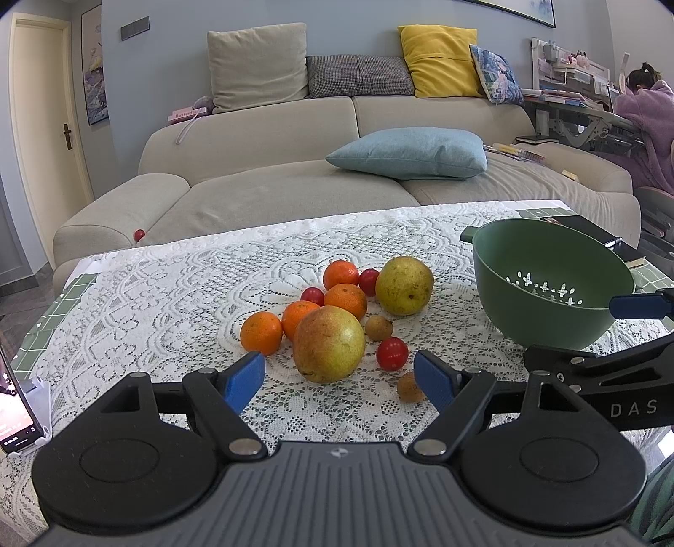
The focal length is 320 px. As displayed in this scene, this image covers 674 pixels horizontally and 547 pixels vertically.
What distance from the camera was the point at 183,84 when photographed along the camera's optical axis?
1.162 metres

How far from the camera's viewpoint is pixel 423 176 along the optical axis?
824mm

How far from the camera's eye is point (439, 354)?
29.2 cm

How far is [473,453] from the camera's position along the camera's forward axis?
0.055 metres

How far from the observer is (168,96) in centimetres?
117.5

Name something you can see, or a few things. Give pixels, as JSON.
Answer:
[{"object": "lace cloth", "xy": [168, 302]}]

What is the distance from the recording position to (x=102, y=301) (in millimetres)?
422

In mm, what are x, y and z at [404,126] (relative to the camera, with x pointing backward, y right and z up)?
(-1251, 290, 683)

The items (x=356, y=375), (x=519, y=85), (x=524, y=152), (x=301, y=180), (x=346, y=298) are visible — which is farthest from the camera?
(x=519, y=85)

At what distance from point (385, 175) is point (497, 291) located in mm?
676

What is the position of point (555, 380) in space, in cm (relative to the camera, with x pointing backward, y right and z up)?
(-7.8, 6.8, -3.2)

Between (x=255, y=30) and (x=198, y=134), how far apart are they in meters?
0.552

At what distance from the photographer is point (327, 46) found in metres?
1.193

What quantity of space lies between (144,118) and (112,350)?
4.699 feet

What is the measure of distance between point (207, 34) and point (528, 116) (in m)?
1.654

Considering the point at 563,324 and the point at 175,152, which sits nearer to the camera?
the point at 563,324

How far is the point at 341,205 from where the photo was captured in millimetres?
692

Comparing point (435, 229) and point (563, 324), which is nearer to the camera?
point (563, 324)
